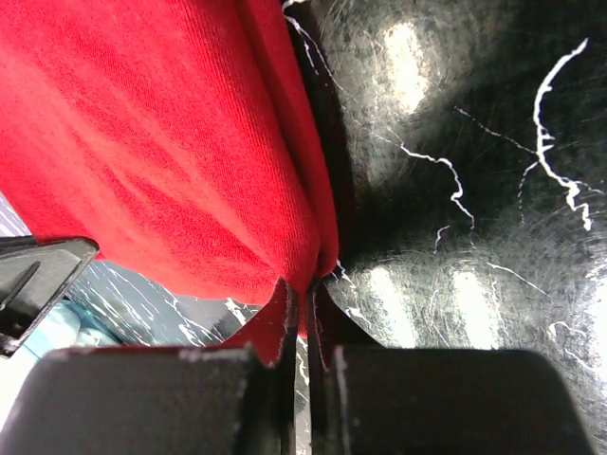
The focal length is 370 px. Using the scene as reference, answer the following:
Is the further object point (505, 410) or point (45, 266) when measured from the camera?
point (45, 266)

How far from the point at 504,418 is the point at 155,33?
115 mm

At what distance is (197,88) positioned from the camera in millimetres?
104

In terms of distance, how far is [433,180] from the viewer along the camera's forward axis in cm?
9.6

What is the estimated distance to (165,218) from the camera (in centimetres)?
16.9

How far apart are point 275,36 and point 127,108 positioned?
2.76 inches

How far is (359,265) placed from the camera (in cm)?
13.3

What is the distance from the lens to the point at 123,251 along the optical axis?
22.9 centimetres

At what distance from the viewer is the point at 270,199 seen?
0.114 m

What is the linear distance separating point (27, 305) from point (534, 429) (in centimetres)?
30.0

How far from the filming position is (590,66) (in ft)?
0.213

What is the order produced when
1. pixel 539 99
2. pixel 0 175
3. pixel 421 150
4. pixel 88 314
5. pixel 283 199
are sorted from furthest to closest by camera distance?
pixel 88 314, pixel 0 175, pixel 283 199, pixel 421 150, pixel 539 99

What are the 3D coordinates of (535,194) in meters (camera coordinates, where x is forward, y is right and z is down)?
(0.084, 0.052, -0.008)

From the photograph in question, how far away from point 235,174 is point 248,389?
3.56 inches

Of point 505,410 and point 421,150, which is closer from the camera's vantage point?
point 505,410

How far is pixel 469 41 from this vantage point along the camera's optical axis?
7.2 cm

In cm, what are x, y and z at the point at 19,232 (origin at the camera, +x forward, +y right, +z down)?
(41.6, -32.6, 0.1)

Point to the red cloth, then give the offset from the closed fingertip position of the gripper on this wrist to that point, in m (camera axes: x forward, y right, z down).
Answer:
(162, 142), offset (-0.016, -0.050, -0.051)
